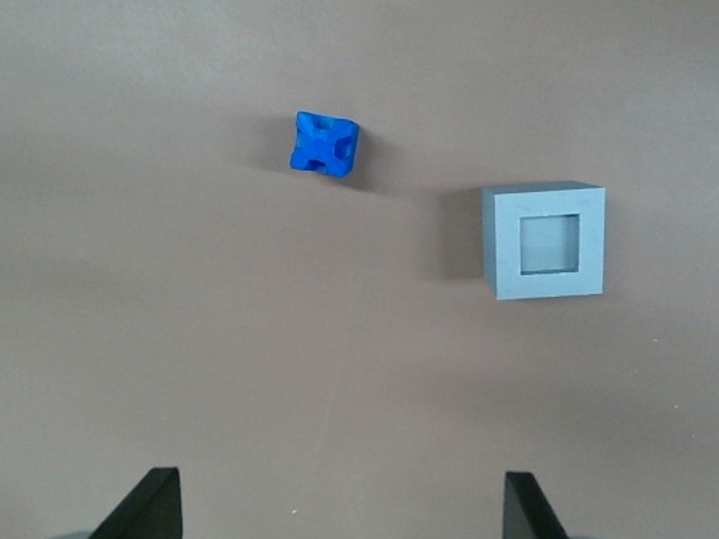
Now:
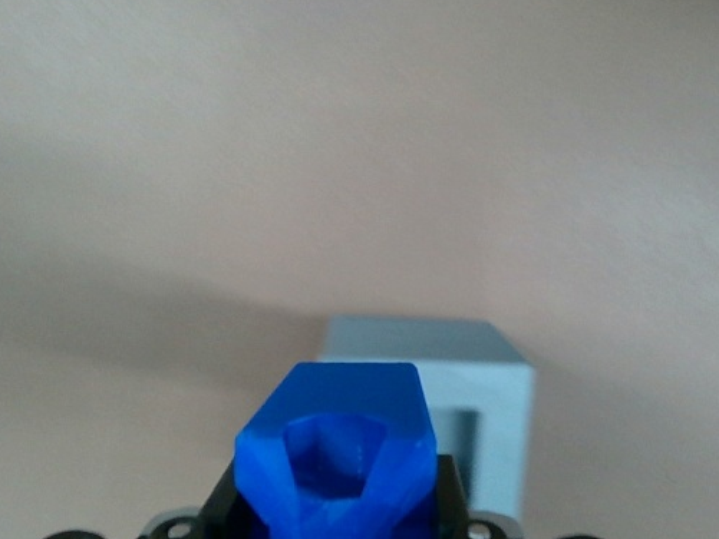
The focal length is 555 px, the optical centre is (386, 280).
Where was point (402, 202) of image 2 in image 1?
[519, 115]
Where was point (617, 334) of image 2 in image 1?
[656, 181]
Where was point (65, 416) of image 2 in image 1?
[336, 263]
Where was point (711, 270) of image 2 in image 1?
[712, 134]
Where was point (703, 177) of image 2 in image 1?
[703, 76]
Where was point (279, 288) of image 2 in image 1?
[452, 174]
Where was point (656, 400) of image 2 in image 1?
[684, 220]
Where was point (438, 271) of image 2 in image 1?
[543, 154]
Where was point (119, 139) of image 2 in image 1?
[357, 99]
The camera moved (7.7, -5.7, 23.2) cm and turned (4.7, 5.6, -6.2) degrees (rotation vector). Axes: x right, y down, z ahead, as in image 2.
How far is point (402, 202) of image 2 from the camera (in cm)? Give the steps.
In image 1: (519, 115)
Lens distortion: small
With the camera's turn undone = (519, 115) rotated by (-4.7, -5.6, 6.2) degrees = (475, 178)
Shift in x = 475 − 402 = 73 px
Pixels from centre = 475 − 386 = 89 px
Depth = (focal length × move right − pixels from centre × move ahead) / shift = (555 × 7.7 − 89 × 23.2) / 73 = (4273.5 − 2064.8) / 73 = 2208.7 / 73 = 30.3 cm
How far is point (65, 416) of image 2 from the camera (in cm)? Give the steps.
In image 1: (336, 263)
Lens distortion: small
With the camera's turn undone = (336, 263) rotated by (-4.7, -5.6, 6.2) degrees = (280, 300)
Shift in x = 280 − 65 = 215 px
Pixels from centre = 280 − 386 = -106 px
Depth = (focal length × move right − pixels from centre × move ahead) / shift = (555 × 7.7 − (-106) × 23.2) / 215 = (4273.5 − (-2459.2)) / 215 = 6732.7 / 215 = 31.3 cm
